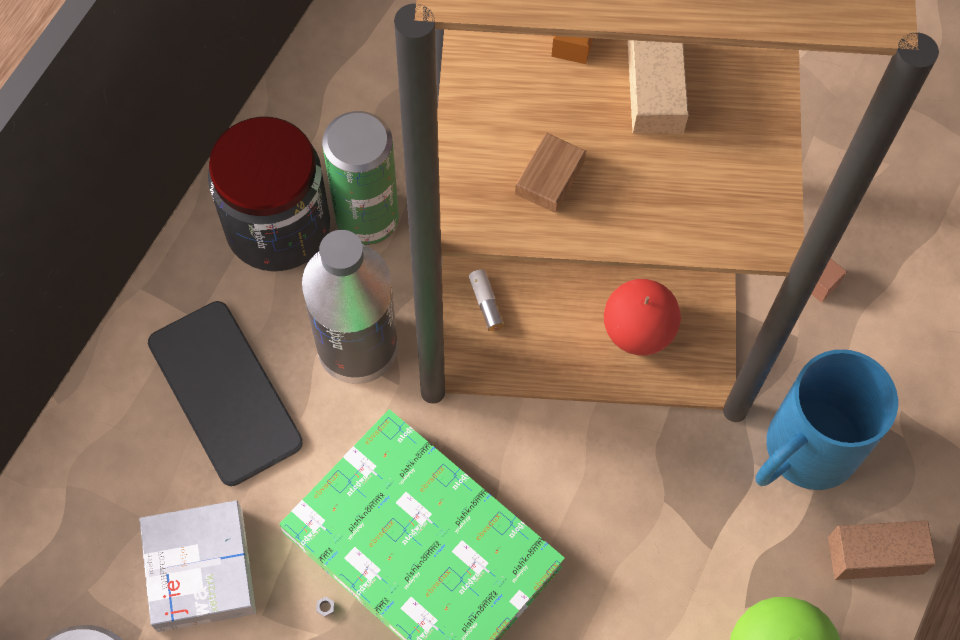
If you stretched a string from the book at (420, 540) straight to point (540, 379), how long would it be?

About 16.7 cm

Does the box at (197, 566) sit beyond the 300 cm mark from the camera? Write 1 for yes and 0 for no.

0

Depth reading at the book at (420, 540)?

About 112.3 cm

